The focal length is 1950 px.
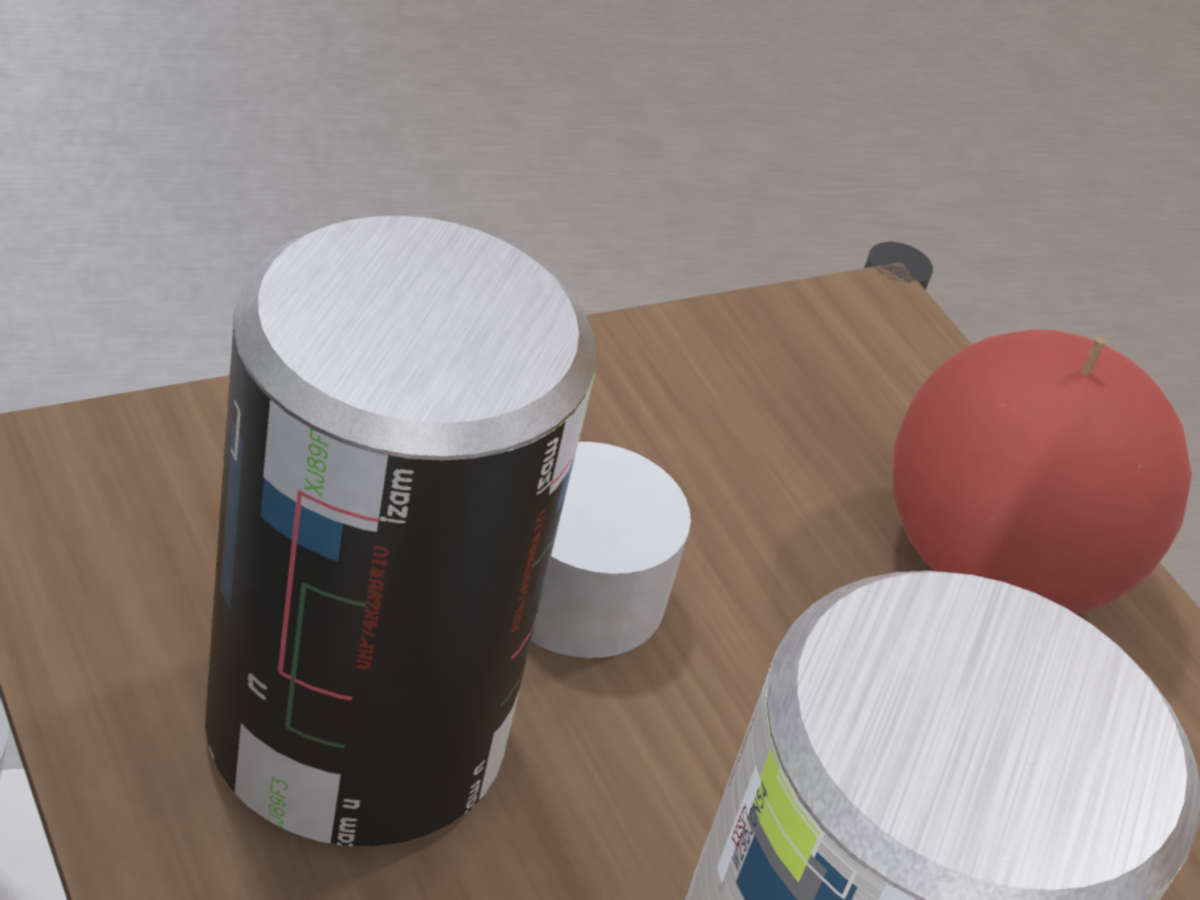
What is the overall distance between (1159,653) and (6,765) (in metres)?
1.314

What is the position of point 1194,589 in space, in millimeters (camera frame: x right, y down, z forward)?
(628, 147, 2056)

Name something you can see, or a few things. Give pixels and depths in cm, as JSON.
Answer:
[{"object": "cap", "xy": [611, 554], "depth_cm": 44.6}]

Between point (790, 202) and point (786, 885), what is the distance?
2.175 metres

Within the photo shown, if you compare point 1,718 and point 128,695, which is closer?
point 128,695

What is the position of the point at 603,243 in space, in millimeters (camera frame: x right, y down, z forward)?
(4, -246, 2313)

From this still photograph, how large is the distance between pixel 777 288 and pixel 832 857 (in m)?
0.301

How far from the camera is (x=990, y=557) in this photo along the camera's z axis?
1.521 feet

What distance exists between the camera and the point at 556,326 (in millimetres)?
355

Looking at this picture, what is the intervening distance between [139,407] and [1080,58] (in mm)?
2566

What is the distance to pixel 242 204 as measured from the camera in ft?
7.352

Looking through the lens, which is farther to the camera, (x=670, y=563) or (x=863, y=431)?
(x=863, y=431)

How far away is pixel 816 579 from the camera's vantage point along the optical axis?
49.5cm

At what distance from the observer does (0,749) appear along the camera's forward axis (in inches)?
26.86

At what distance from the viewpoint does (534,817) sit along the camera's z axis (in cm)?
42.5

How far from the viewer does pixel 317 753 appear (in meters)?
0.386

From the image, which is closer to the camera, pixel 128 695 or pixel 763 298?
pixel 128 695

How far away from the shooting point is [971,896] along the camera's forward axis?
0.296 meters
